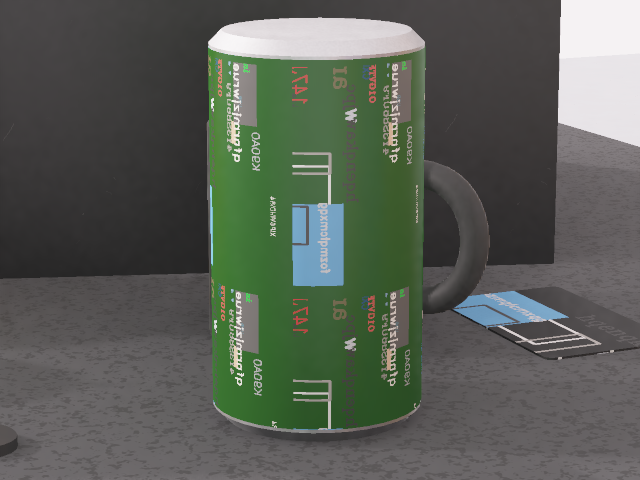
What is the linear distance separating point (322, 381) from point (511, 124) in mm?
243

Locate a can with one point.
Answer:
(317, 225)

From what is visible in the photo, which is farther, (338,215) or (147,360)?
(147,360)

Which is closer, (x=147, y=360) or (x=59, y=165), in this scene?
(x=147, y=360)

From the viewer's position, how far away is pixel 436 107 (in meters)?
0.787

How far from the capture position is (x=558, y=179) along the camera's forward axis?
980 mm

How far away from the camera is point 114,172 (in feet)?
2.553

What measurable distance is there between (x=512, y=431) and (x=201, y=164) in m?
0.231

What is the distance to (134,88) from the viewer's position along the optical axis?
0.771m

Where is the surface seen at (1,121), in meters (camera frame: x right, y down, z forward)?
(-0.126, -0.047, 0.769)

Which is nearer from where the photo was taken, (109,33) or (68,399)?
(68,399)

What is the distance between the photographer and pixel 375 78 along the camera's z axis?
56.3 centimetres

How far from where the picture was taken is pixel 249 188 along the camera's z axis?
573mm

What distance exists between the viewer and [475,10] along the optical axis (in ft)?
2.557

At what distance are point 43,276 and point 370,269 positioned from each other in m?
0.245

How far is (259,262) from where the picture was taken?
576mm

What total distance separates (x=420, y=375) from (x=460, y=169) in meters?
0.202

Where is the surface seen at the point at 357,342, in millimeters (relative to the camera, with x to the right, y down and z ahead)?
(11, 31, 579)
